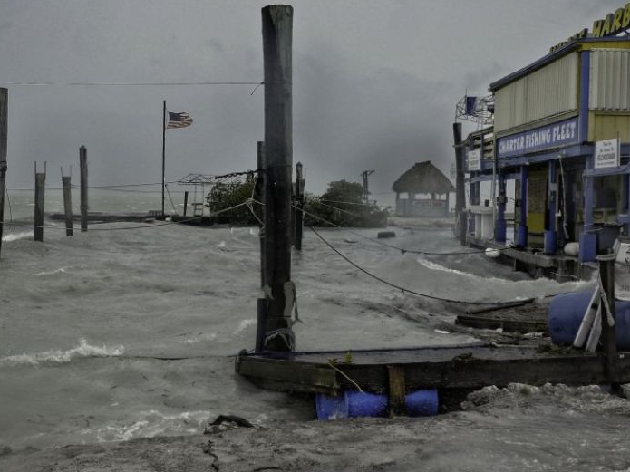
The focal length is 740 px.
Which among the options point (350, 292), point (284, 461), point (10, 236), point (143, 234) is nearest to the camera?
point (284, 461)

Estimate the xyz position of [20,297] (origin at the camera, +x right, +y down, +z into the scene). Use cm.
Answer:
(-667, 139, 1692)

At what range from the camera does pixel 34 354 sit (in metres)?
11.4

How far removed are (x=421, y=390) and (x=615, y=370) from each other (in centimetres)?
208

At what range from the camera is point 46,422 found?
26.9 ft

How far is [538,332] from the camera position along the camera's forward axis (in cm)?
1068

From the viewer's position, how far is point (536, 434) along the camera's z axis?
6.32 meters

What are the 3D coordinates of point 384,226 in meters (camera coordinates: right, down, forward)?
(5.08, -0.73, 53.41)

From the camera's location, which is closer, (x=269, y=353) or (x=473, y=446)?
(x=473, y=446)

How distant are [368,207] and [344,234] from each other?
7.42 meters

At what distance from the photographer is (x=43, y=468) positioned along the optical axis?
5654 mm

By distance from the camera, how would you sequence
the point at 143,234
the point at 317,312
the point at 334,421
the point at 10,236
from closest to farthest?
the point at 334,421 < the point at 317,312 < the point at 10,236 < the point at 143,234

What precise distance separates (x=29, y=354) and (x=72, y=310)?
4418 millimetres

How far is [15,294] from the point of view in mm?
17219

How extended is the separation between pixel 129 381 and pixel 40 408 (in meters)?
1.27

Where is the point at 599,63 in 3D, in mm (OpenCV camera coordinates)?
(7337, -4437, 18729)

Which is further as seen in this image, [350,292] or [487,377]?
[350,292]

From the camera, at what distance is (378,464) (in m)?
5.55

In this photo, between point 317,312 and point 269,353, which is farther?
point 317,312

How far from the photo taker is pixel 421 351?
8583 millimetres

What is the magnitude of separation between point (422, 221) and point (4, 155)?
42571 millimetres

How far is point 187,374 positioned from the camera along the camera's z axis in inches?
390

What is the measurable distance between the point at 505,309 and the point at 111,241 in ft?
81.1
